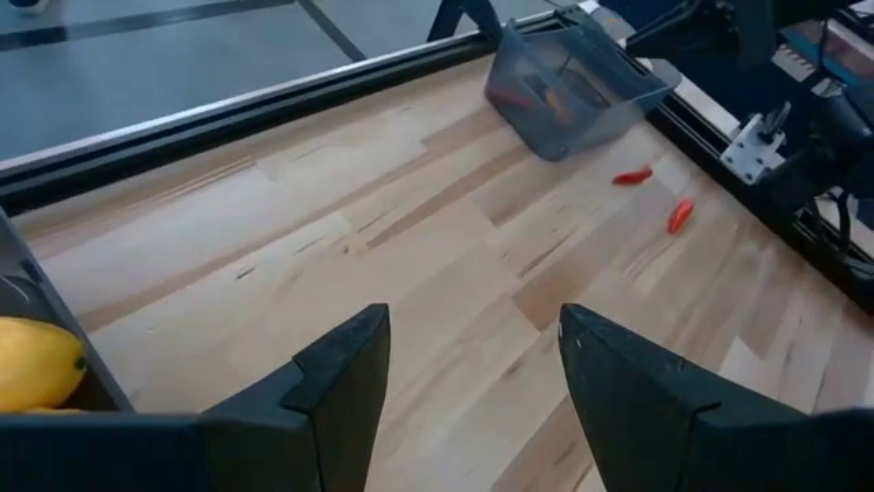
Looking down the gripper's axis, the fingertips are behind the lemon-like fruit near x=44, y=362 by 7.6 cm.
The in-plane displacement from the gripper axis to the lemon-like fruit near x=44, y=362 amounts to 19.5 cm to the left and 6.4 cm down.
